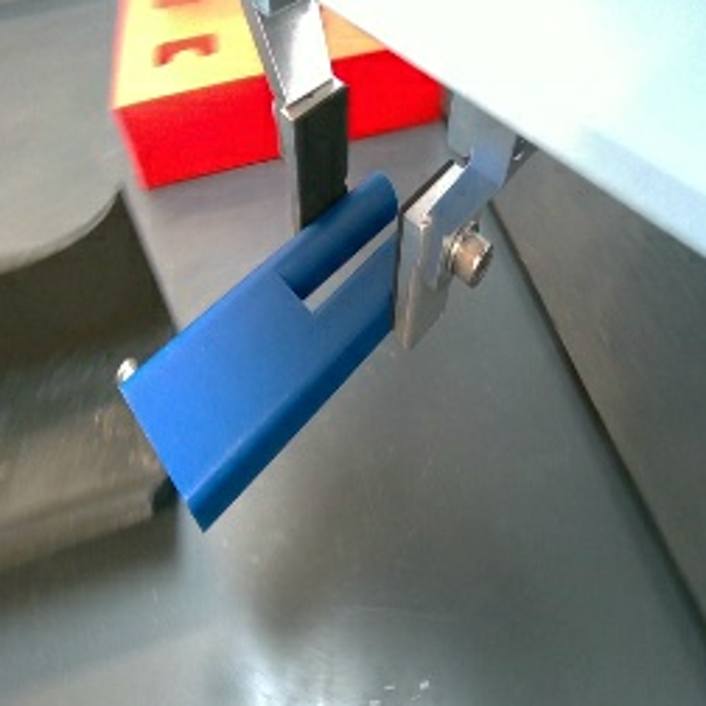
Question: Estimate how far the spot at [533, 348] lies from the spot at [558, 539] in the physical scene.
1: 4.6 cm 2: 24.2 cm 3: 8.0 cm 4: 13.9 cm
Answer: 3

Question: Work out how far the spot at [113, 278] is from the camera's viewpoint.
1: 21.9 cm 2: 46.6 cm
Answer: 1

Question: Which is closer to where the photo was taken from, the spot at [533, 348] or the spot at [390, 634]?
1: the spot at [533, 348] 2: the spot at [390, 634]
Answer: 2

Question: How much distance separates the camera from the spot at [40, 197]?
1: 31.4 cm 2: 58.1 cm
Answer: 1

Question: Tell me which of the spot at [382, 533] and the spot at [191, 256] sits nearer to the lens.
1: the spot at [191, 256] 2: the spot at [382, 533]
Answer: 2

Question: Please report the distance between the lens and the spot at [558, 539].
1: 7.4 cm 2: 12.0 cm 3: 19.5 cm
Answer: 3

